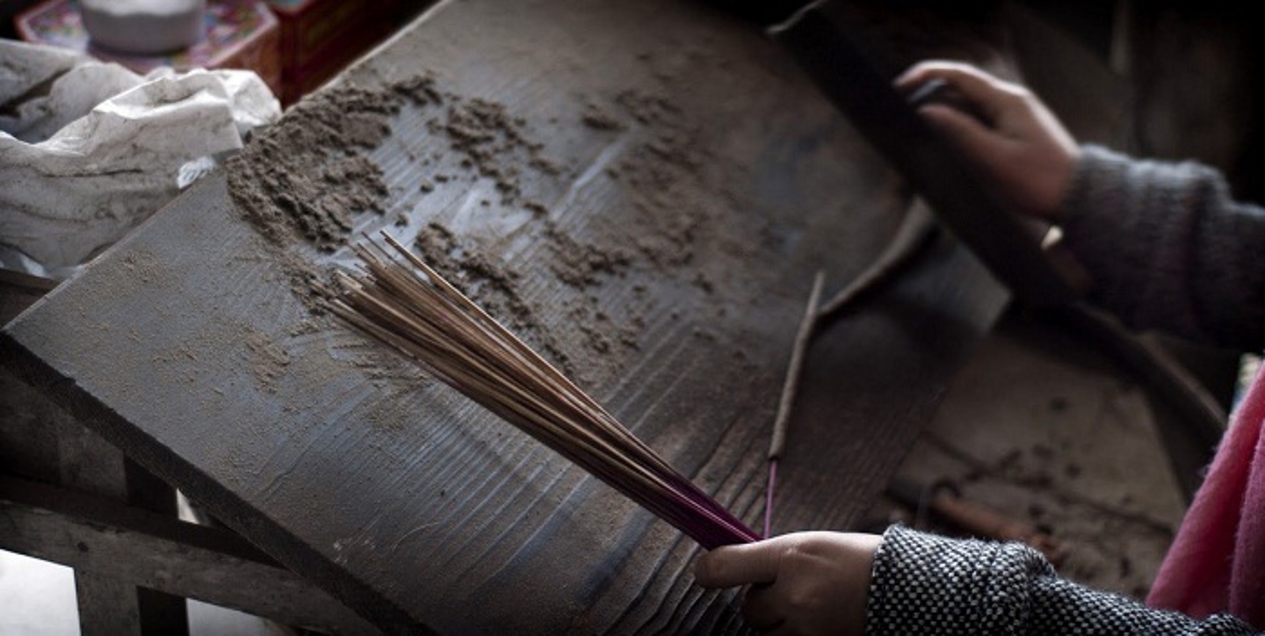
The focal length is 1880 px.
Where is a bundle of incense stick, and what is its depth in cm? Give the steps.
Pixel: (519, 385)
Edges: (356, 252), (750, 541)
Apparent size = sqrt((750 - 356)**2 + (541 - 252)**2) = 489 px
True size ~ 27.0 cm
Distance = focal length * true size / apparent size = 1880 * 27.0 / 489 = 103.8 cm
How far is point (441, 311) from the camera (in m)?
1.04
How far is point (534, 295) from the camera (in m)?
1.14
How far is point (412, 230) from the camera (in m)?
1.14
